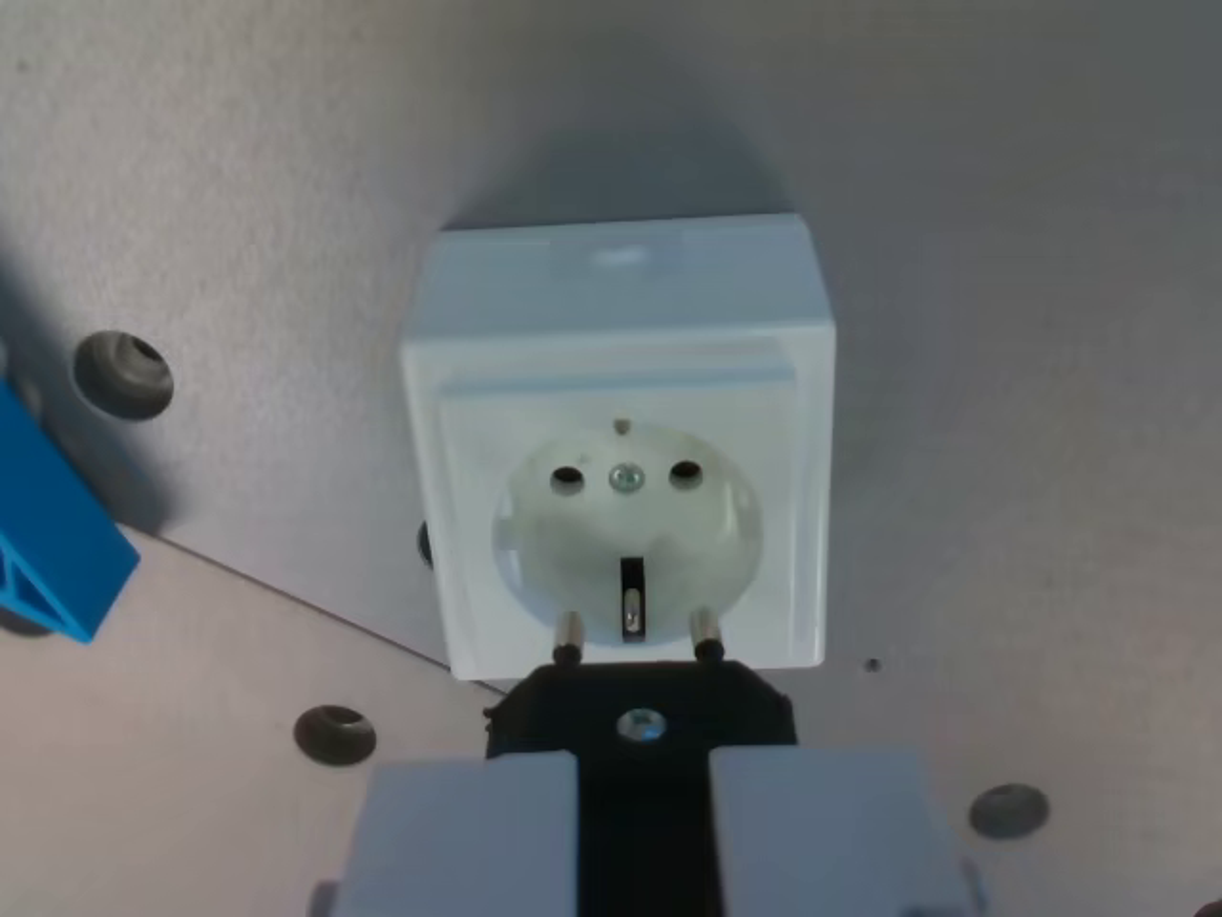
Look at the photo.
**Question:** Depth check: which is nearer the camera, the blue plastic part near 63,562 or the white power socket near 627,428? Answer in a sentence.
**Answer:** Weighing the blue plastic part near 63,562 against the white power socket near 627,428 for camera distance, the nearer is the white power socket.

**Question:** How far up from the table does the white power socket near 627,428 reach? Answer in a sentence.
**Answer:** As it sits, the white power socket near 627,428 is 1.9 inches tall.

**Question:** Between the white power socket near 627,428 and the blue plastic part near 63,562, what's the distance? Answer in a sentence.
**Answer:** The blue plastic part near 63,562 lies at a distance from the white power socket near 627,428 of about 4.2 inches.

